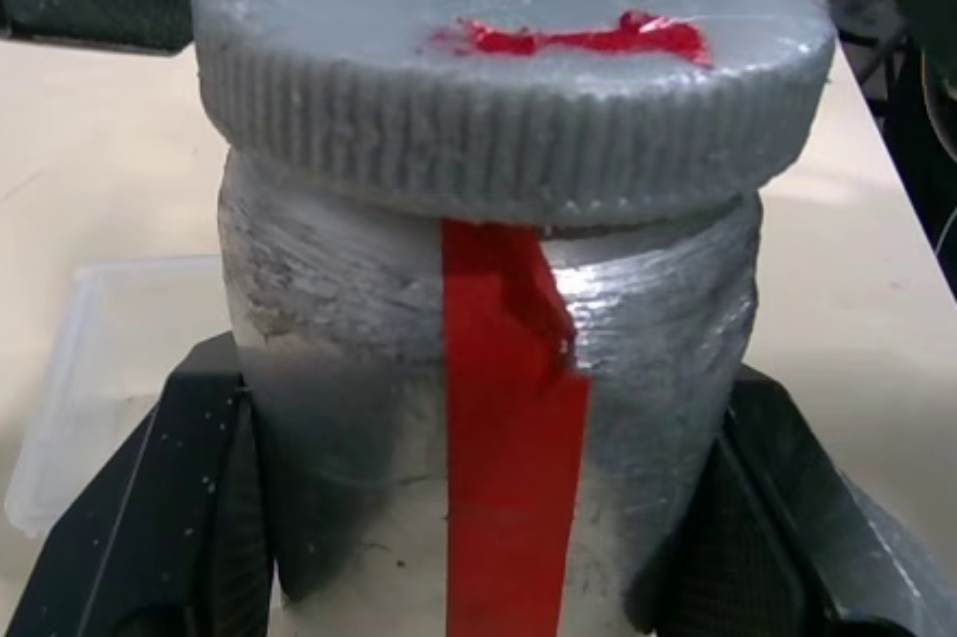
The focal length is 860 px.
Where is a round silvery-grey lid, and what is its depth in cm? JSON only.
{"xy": [423, 59], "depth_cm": 5.3}
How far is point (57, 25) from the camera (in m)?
0.067
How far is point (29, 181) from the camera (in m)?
0.396
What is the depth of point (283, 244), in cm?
6.1
